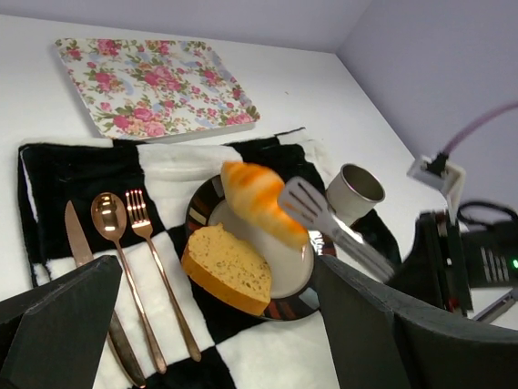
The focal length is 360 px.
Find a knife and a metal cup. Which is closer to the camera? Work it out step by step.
Knife: at (78, 239), depth ≈ 38.4 cm
Metal cup: at (354, 191), depth ≈ 50.0 cm
Depths: 38.4 < 50.0
Answer: knife
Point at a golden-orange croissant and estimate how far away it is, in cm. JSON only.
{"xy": [259, 203], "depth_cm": 41.4}
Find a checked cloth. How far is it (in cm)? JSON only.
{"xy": [281, 365], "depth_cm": 40.7}
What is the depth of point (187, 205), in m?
0.45
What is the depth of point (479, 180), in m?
0.74
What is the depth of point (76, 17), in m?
0.59
